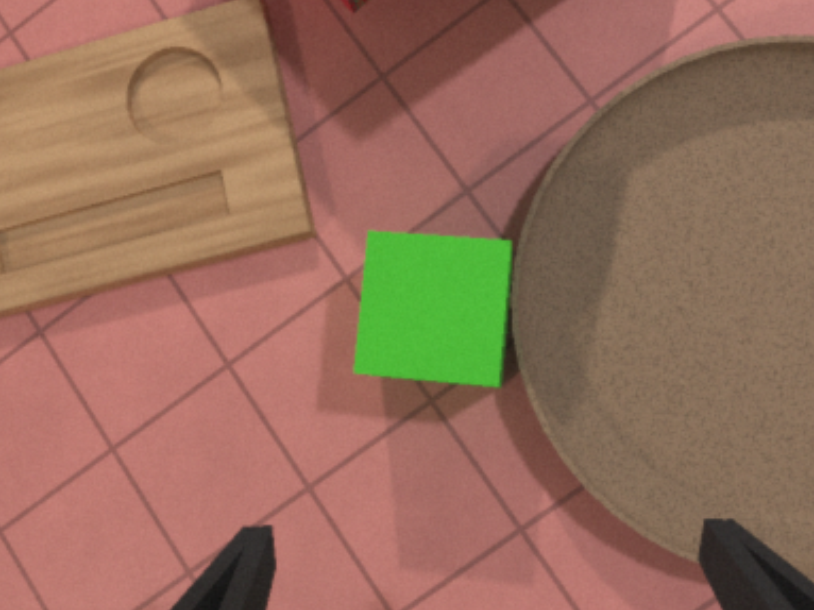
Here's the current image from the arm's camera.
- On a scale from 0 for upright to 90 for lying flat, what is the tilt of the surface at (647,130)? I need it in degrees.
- 65°.
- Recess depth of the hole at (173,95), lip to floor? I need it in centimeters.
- 0.4 cm.
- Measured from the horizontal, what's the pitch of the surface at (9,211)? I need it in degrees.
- 0°.
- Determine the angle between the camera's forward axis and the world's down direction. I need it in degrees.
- 11°.
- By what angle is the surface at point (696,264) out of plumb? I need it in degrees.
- 90°.
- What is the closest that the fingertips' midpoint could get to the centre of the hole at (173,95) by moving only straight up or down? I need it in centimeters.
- 17.9 cm.
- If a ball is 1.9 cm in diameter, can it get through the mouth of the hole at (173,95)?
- Yes.
